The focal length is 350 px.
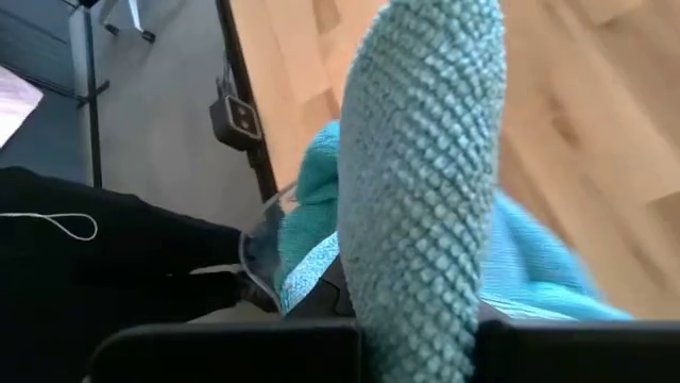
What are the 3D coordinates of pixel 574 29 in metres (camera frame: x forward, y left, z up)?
(0.288, -0.192, 0.137)

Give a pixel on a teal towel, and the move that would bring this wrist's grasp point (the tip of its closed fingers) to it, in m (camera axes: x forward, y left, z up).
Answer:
[419, 192], offset (-0.050, -0.002, 0.019)

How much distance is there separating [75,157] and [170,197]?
2.521ft

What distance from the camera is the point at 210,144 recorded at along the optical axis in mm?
1608

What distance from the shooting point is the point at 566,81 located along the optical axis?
282mm

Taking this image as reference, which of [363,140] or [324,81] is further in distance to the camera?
[324,81]

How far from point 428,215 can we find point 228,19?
0.503m

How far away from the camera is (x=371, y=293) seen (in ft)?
0.204

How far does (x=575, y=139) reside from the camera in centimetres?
27.0

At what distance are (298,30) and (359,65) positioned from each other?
0.388m

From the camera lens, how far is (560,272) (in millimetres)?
166

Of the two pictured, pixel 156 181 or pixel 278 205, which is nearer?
pixel 278 205

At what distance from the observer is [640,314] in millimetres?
233

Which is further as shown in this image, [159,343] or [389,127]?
[389,127]

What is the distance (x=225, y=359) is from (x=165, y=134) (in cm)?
197.6

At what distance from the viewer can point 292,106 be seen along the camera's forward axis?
391 millimetres

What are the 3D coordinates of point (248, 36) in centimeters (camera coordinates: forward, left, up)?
(44.4, 12.8, 20.1)

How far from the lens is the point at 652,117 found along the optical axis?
0.253m
